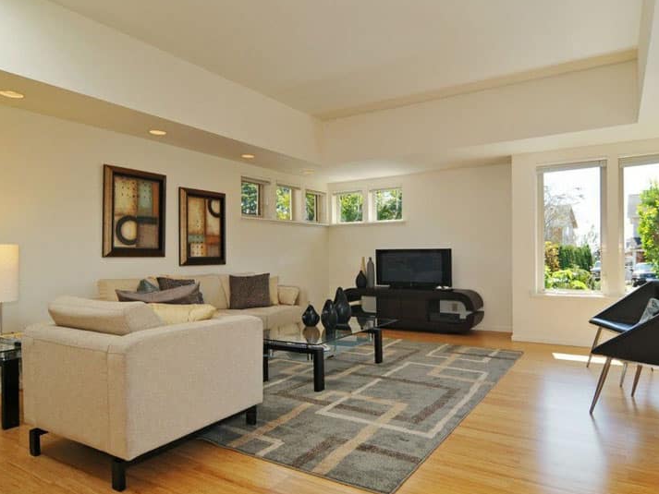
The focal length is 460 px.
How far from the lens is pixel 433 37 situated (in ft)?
12.3

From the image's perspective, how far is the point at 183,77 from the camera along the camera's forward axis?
4305 mm

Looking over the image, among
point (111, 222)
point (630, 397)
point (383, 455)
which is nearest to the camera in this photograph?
point (383, 455)

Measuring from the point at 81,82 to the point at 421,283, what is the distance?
4713 mm

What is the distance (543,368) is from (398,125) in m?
3.22

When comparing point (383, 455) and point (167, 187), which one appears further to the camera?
point (167, 187)

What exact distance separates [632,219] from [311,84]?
3845 millimetres

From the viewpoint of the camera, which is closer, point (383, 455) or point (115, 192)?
point (383, 455)

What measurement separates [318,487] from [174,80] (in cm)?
365

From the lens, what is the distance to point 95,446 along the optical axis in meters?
2.17

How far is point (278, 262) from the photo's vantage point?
666 centimetres

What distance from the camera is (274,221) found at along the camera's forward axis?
6573 mm

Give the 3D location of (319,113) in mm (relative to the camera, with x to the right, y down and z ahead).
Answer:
(-126, -1703, 5824)

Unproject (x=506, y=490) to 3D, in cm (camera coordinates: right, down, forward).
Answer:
(79, 109, 201)

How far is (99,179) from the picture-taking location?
447 cm

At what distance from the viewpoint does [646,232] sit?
16.1 feet

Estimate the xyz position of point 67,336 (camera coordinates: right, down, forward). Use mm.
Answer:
(-1283, 440, 2283)

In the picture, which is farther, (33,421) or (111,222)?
(111,222)

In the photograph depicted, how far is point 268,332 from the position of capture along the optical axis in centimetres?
399

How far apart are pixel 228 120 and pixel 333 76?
1.18 metres

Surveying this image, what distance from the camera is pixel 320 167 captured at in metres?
6.40

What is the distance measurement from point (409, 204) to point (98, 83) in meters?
4.54

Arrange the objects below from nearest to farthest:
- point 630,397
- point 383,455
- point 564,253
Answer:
point 383,455, point 630,397, point 564,253
